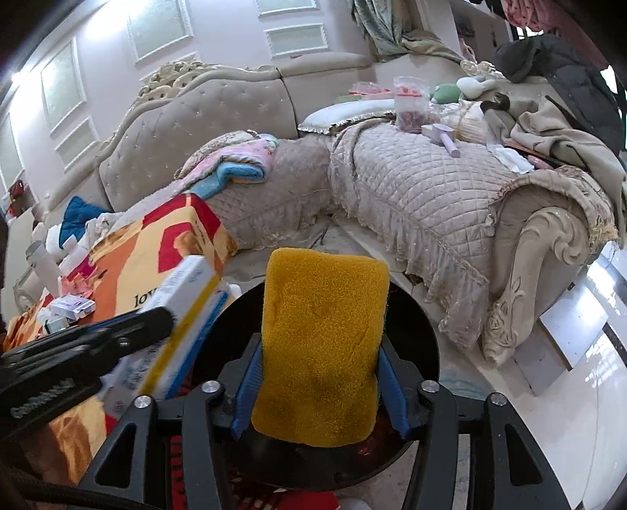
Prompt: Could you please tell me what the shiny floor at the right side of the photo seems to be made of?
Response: Glossy tile or polished stone

Prompt: From where this photo was taken, how far away is pixel (322, 184) (metres)?
Response: Approx. 1.099 metres

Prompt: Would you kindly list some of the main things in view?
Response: Sofa, pillow, blankets, clothes, boxes, bottle, yellow sponge-like item, dark round container, gripper

Prompt: The thick yellow sponge near (323, 345) from pixel (434, 239), distance (metres)?
Response: Approx. 0.583 metres

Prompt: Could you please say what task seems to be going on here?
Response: A gripper seems to be holding a yellow sponge-like item over a dark round container.

Prompt: Which is farther out, pixel (450, 212) or the thick yellow sponge near (323, 345)?
Response: Pixel (450, 212)

